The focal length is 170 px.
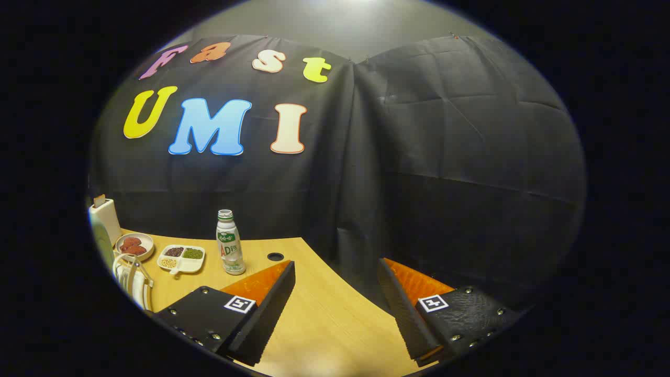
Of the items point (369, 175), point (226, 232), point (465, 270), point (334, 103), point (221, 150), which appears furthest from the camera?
point (334, 103)

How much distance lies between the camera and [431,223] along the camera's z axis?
1.993 feet

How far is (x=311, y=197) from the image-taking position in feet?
2.95

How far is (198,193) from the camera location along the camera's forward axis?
548 millimetres

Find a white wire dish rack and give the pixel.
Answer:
(131, 280)

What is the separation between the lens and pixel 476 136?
18.73 inches

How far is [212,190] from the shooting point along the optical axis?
0.60 m

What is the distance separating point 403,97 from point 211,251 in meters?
1.13

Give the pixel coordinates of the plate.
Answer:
(144,254)

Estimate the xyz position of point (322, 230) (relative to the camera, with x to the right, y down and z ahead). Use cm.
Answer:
(-10.1, 22.8, 94.6)

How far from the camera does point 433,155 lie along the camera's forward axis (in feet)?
2.04

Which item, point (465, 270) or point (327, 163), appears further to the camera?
point (327, 163)

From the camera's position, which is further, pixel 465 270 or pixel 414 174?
pixel 414 174

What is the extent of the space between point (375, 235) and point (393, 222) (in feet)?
0.37

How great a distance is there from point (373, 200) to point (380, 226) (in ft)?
0.48

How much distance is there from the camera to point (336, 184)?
0.95 m

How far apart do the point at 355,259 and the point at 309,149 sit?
2.289 ft

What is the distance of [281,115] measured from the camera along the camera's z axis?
0.77 meters

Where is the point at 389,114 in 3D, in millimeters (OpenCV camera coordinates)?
(259, -490, 785)
